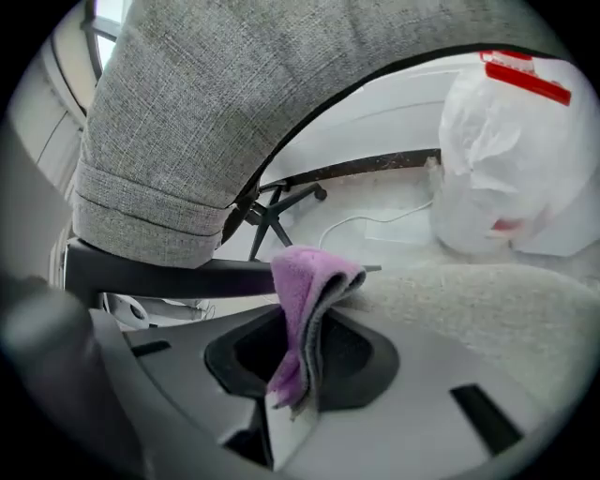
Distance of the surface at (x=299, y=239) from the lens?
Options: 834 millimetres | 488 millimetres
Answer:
834 millimetres
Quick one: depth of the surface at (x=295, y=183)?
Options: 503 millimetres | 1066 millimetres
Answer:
1066 millimetres
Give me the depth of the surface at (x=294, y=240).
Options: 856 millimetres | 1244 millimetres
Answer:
856 millimetres
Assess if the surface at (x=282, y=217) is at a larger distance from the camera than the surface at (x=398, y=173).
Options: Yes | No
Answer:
Yes
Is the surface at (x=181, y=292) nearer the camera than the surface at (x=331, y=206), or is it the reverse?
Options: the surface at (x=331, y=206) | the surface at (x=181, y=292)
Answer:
the surface at (x=181, y=292)
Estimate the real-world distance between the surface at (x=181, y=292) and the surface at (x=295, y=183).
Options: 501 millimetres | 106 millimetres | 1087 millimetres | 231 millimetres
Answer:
1087 millimetres
